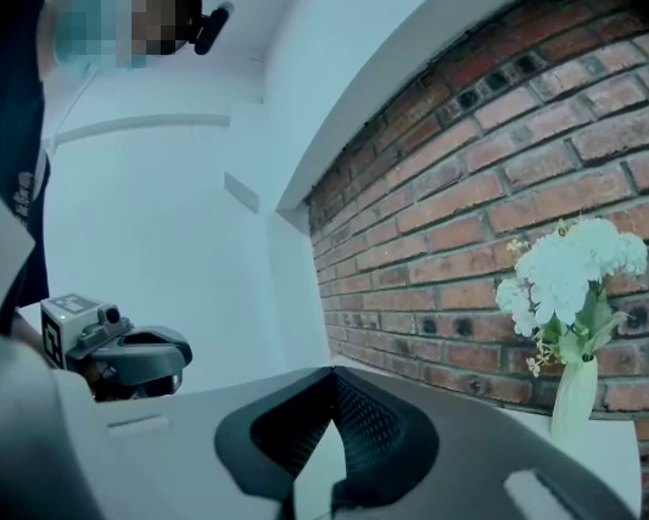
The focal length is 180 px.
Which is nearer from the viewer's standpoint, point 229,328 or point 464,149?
point 464,149

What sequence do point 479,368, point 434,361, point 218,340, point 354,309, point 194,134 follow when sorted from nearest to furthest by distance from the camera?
1. point 479,368
2. point 434,361
3. point 354,309
4. point 218,340
5. point 194,134

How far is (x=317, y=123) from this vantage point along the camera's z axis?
0.417 m

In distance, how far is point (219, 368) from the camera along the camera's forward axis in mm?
636

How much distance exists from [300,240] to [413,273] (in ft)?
1.860

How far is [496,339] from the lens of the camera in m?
0.216

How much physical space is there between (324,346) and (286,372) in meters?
0.200

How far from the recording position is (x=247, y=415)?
49 mm

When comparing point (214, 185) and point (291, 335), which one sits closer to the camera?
point (291, 335)

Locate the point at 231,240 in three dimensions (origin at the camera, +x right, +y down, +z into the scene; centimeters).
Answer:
(-42.5, -9.5, 79.8)

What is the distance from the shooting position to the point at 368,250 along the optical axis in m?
0.510

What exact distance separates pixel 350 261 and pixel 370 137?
377 mm

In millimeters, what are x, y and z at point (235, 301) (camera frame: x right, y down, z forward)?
(-387, 174, 739)

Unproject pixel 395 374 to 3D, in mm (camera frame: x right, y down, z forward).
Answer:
(192, 310, 420)

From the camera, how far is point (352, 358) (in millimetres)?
596

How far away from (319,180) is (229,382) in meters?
0.932

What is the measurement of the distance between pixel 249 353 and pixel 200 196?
771 mm

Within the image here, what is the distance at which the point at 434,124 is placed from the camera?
0.977 feet

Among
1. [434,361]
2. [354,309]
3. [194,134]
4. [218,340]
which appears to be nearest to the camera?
[434,361]

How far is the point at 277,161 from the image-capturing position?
71.5 centimetres

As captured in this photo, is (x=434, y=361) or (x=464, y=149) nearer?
(x=464, y=149)

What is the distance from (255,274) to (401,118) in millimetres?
768

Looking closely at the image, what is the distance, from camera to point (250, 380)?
25.64 inches
